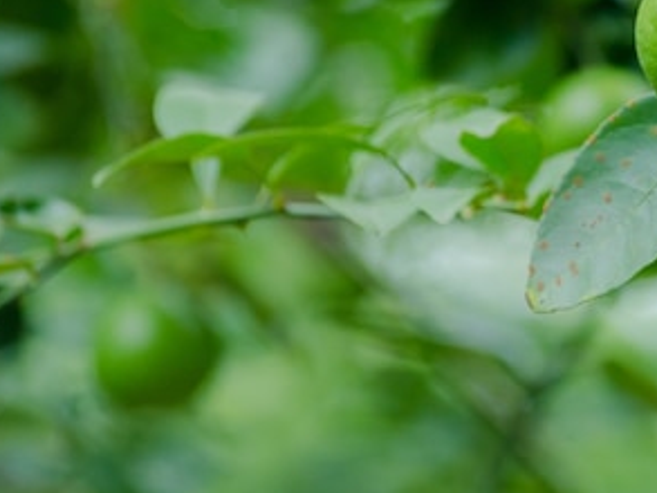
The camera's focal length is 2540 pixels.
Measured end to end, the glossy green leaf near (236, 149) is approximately 8.0 cm.
